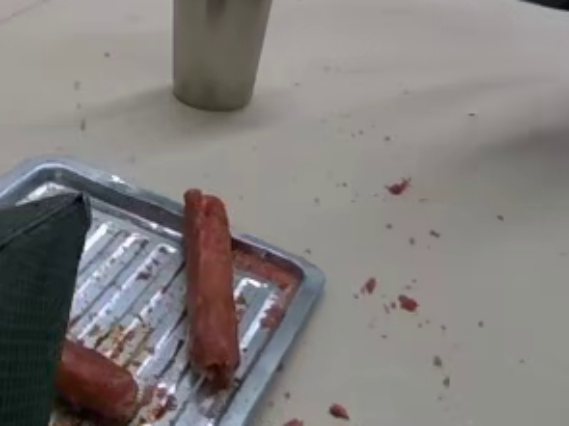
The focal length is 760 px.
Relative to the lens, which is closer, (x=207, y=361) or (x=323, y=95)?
(x=207, y=361)

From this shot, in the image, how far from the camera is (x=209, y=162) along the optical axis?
386 millimetres

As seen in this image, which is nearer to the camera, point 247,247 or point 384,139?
point 247,247

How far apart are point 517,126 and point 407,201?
13.6 cm

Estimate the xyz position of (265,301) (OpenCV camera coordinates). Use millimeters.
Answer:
(-8, 34, 296)

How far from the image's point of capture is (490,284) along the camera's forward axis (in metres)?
0.333

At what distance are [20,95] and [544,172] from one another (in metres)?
0.295

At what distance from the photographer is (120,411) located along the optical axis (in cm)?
23.4

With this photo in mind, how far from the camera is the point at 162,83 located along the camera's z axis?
45.7cm

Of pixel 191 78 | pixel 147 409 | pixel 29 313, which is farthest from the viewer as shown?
pixel 191 78

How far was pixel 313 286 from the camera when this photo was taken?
0.997 ft

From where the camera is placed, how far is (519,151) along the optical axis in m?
0.445

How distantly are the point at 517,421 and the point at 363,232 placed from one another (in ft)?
0.372

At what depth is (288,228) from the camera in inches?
13.58

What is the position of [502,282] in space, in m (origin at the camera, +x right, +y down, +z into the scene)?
(0.095, 0.030, 0.335)

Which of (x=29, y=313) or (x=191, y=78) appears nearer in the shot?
(x=29, y=313)

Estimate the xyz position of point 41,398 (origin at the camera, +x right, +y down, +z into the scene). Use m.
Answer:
(-0.027, 0.021, 0.086)

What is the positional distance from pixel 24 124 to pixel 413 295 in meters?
0.217

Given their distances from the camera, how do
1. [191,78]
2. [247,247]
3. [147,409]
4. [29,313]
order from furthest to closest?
[191,78] > [247,247] > [147,409] > [29,313]

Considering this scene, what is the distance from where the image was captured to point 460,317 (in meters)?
0.311

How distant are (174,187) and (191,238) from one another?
0.062 m

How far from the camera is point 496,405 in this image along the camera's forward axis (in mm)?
273

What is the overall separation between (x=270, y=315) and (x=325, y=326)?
2.1 centimetres
